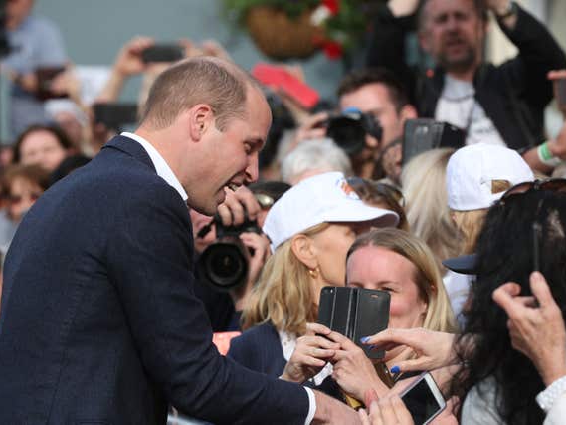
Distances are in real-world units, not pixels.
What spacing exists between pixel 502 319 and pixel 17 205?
8.43m

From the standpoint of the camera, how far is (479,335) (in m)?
5.52

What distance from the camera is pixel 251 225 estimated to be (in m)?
9.34

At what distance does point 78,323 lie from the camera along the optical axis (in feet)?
18.7

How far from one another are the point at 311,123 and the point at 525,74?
115cm

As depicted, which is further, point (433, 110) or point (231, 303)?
point (433, 110)

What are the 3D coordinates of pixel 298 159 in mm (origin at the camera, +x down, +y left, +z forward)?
(-237, -72, 10672)

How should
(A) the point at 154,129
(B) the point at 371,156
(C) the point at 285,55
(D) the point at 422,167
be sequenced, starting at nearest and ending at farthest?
(A) the point at 154,129, (D) the point at 422,167, (B) the point at 371,156, (C) the point at 285,55

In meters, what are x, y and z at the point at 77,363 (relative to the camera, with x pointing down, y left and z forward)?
(0.36, 0.50, 5.70)

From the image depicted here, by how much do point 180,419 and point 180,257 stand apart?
12.0 ft

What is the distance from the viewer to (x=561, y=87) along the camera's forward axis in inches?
374

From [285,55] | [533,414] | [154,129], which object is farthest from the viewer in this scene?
[285,55]

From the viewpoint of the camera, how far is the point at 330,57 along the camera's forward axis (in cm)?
2525

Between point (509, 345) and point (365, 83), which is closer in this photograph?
point (509, 345)

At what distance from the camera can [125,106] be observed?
14.9 meters

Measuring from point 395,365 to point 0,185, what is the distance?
317 inches

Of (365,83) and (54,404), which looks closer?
(54,404)

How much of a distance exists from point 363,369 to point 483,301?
0.93 metres

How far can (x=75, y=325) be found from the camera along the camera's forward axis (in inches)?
225

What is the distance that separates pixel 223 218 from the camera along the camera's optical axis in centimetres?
914

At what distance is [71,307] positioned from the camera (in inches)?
225

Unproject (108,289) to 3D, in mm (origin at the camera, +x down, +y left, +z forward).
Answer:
(186, 422, 5746)

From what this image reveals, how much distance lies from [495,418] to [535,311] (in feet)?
1.31
